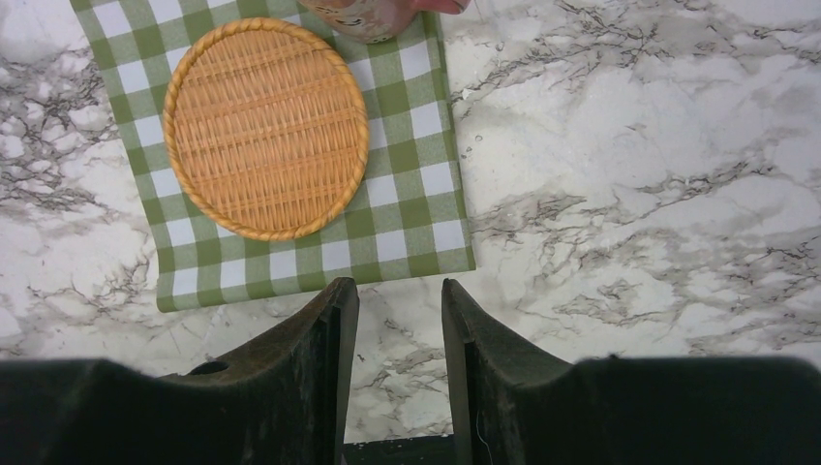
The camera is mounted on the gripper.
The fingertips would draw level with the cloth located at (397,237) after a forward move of 6 in.
